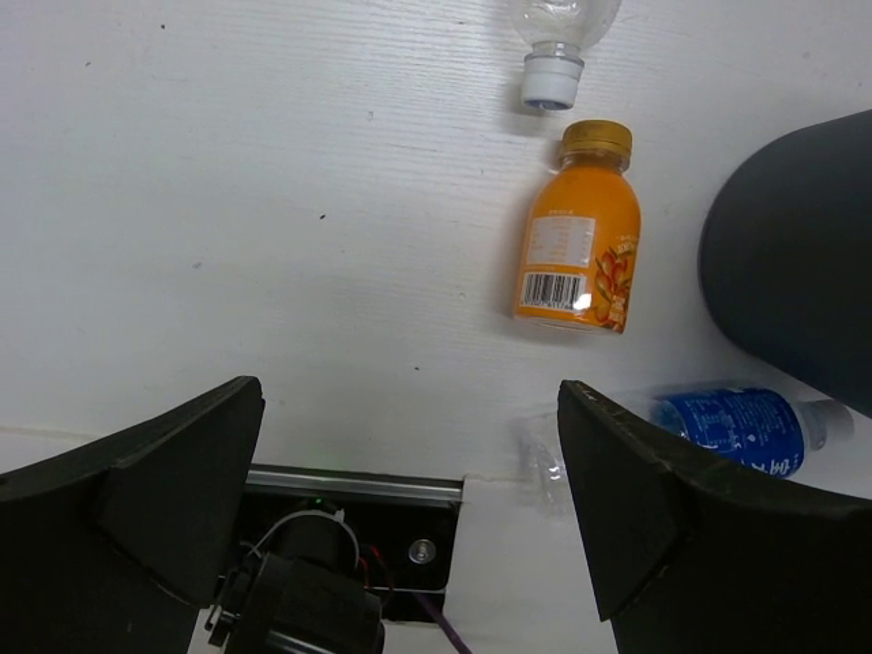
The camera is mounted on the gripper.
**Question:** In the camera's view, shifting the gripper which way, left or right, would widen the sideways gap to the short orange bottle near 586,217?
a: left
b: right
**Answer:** a

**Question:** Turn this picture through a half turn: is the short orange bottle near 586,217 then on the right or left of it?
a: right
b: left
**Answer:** b

